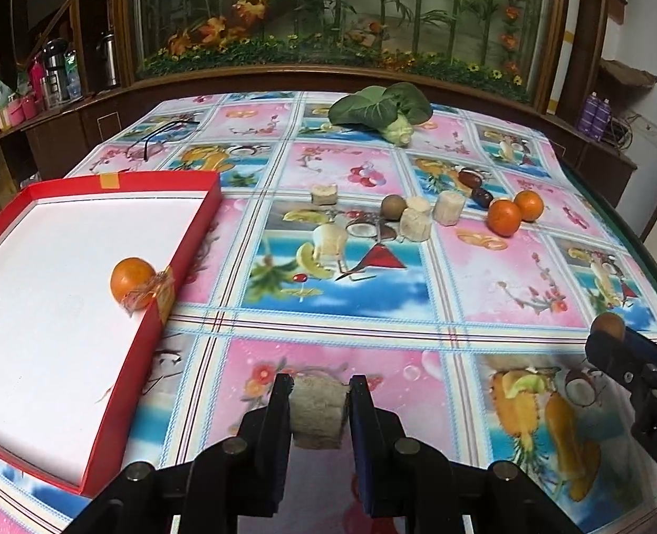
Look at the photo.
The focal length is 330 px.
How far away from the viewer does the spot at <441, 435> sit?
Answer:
Approx. 140 mm
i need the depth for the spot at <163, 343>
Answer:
Approx. 169 mm
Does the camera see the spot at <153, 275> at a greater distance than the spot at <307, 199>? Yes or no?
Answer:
No
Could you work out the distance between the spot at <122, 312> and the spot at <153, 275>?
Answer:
Approx. 34 mm
